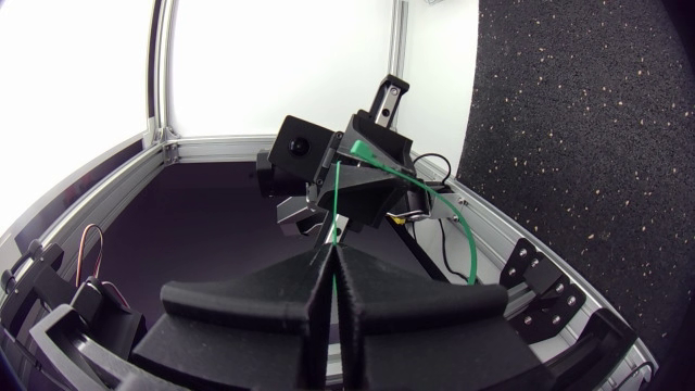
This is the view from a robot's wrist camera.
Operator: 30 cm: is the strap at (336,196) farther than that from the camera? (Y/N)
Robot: N
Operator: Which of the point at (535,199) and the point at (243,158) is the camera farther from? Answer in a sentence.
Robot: The farther one is the point at (243,158).
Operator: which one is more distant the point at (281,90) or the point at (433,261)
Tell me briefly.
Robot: The point at (281,90).
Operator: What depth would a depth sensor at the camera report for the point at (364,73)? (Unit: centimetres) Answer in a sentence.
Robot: It's 74.7 cm away.
